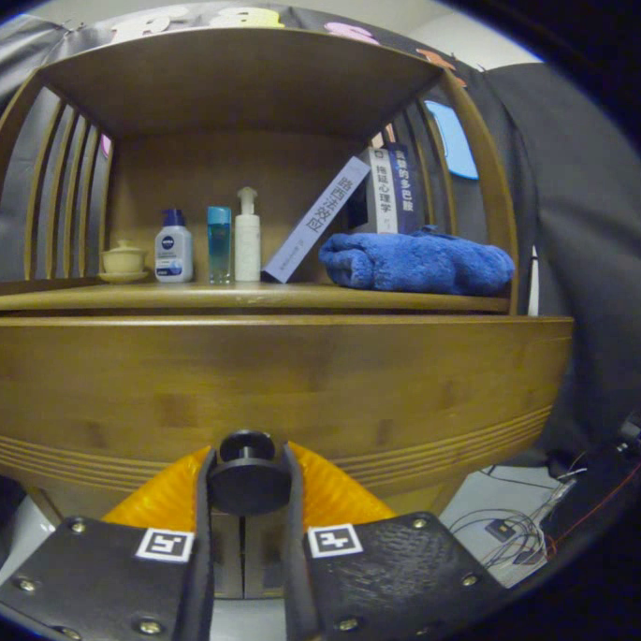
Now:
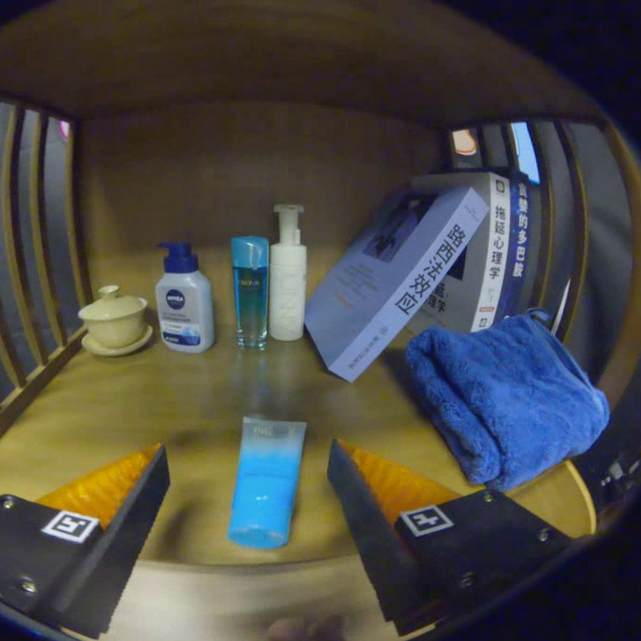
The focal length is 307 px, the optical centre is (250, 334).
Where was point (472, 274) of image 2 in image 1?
[371, 212]
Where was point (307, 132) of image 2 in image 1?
[264, 149]
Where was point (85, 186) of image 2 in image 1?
[117, 183]
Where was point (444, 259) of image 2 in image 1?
[338, 197]
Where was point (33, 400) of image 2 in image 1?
[54, 288]
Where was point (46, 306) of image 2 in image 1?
[79, 244]
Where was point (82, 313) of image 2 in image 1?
[102, 255]
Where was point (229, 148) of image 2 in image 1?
[213, 161]
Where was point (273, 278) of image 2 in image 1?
[236, 235]
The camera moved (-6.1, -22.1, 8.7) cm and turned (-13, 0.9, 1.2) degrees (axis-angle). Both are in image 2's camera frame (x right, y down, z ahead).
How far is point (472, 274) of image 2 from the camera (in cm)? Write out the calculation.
In image 1: (371, 212)
Lens distortion: too large to triangulate
Estimated depth ≈ 25.7 cm
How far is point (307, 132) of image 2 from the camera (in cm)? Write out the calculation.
In image 1: (264, 149)
Lens distortion: too large to triangulate
Estimated depth ≈ 30.9 cm
